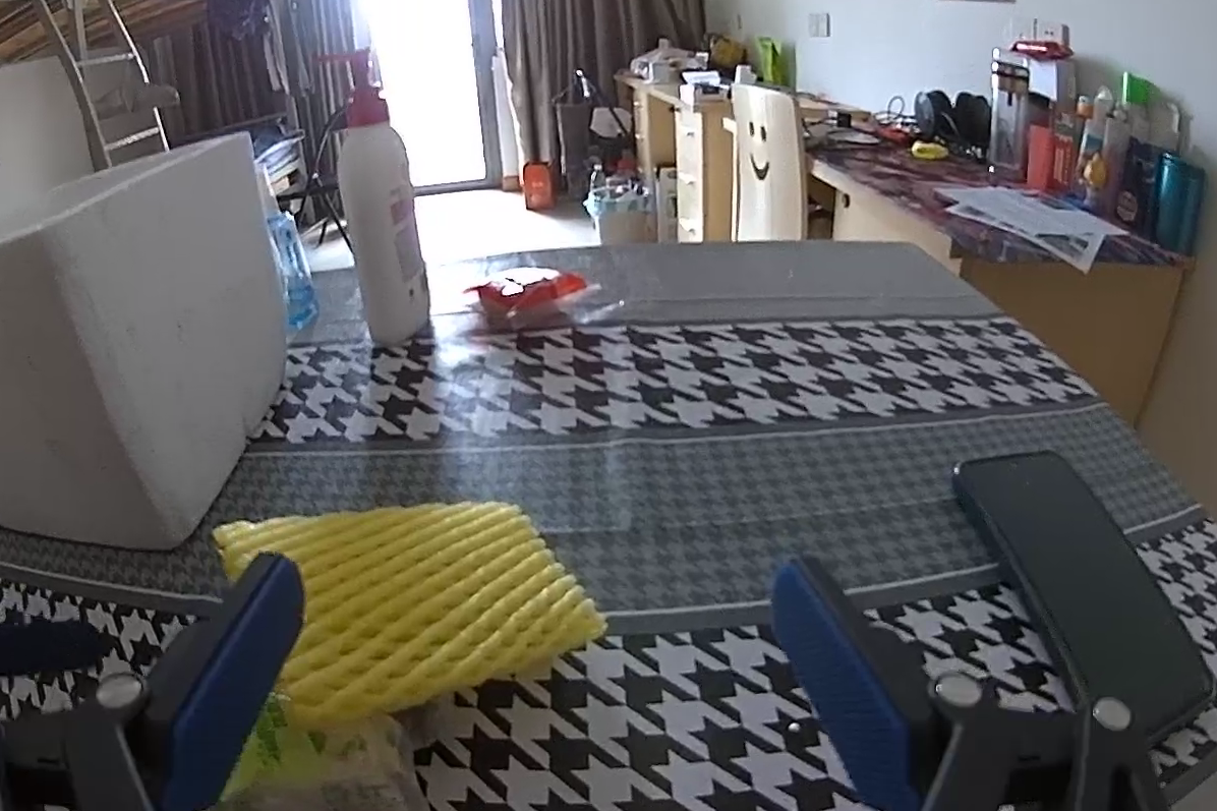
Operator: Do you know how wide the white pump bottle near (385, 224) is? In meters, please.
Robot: 0.045m.
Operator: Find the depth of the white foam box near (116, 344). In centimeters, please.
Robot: 20.9cm.
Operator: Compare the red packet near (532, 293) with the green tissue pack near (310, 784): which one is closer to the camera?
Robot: The green tissue pack.
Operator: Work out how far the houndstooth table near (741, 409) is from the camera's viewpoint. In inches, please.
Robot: 12.6in.
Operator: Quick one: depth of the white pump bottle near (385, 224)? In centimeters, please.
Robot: 37.9cm.
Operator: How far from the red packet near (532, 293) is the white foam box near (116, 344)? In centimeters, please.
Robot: 26.4cm.
